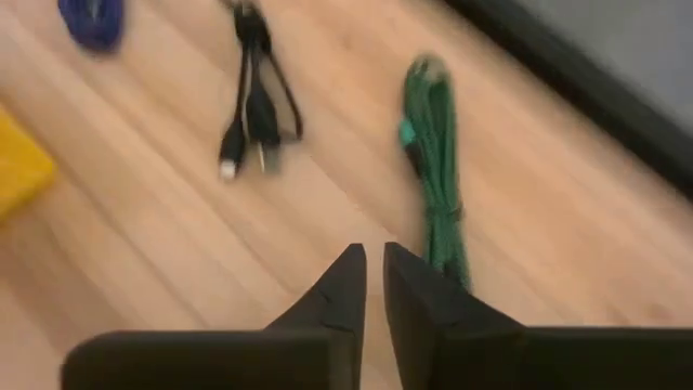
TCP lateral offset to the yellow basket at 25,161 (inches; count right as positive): -6.5
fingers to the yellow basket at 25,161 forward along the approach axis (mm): 68
